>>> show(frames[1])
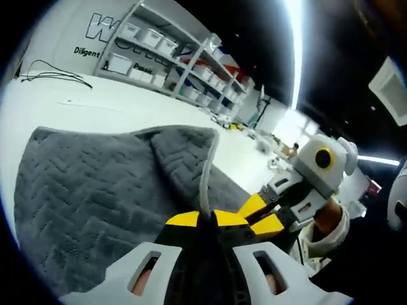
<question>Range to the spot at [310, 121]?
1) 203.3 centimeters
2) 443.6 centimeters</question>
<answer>2</answer>
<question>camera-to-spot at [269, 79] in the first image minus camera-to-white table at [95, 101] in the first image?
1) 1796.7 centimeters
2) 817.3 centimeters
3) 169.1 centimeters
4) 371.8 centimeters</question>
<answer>4</answer>
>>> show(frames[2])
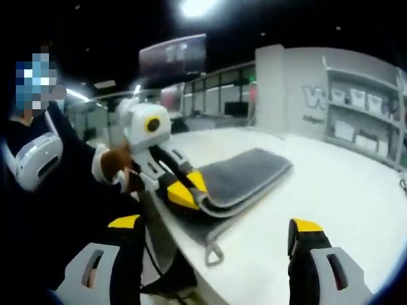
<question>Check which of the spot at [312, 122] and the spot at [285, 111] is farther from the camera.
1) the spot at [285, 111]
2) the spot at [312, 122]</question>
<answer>1</answer>
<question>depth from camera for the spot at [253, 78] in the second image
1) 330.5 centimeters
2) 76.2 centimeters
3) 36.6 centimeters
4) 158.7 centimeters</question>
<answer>1</answer>
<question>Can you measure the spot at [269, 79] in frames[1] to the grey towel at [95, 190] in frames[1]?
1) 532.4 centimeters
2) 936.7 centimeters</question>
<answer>1</answer>
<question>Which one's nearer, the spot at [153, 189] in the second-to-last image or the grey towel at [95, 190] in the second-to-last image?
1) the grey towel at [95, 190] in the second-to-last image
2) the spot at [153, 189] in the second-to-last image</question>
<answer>1</answer>
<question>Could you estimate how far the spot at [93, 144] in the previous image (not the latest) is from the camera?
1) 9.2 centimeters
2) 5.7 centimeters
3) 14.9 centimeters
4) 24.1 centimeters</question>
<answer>3</answer>
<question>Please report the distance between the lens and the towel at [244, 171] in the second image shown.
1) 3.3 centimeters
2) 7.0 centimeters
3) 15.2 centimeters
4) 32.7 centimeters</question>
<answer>4</answer>
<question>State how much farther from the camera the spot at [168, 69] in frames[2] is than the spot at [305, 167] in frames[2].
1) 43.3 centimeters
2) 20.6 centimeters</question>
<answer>1</answer>
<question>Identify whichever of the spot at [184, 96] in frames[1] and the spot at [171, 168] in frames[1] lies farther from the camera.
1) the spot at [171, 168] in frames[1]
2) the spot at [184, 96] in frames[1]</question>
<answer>2</answer>
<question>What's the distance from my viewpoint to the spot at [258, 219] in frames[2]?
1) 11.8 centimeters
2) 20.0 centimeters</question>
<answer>2</answer>
